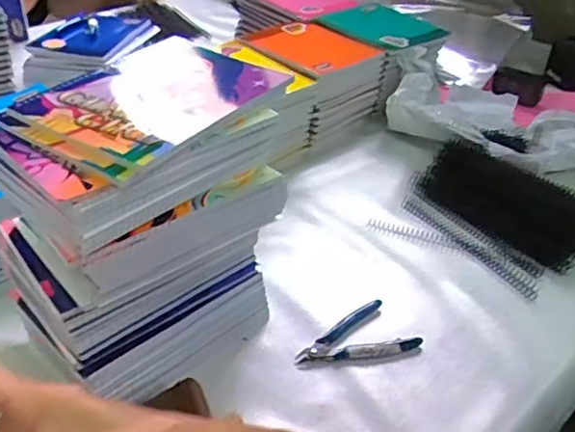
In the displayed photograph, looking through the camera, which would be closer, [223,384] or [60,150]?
[60,150]

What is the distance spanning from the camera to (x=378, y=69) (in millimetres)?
972

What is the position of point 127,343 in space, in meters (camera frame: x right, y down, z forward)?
(-0.142, 0.114, 0.536)

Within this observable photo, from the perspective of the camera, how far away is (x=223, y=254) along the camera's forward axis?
22.31 inches

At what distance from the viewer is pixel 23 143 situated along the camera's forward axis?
462 mm

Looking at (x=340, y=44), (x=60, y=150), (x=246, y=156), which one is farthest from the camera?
(x=340, y=44)

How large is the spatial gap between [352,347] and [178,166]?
26.6 cm

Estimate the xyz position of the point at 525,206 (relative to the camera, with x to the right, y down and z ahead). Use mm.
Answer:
(318, -12, 792)

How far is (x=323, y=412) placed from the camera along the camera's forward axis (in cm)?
54.6

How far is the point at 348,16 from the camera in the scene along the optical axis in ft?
3.740

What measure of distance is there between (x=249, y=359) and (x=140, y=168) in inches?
10.03

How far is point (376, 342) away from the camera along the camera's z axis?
60.9 cm

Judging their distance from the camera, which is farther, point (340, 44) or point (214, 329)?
point (340, 44)

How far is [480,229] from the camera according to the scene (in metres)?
0.783

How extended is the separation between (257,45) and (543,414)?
2.288 feet

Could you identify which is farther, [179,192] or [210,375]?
[210,375]

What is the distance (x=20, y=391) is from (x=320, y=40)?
2.911 feet

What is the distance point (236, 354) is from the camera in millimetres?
598

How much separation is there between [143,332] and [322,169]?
431mm

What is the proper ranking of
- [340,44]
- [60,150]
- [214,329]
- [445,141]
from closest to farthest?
[60,150] → [214,329] → [445,141] → [340,44]

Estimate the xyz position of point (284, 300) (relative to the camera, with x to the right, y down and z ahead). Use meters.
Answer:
(-0.003, 0.095, 0.673)

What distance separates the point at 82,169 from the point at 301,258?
1.184 ft

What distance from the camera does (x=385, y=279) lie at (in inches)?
27.72
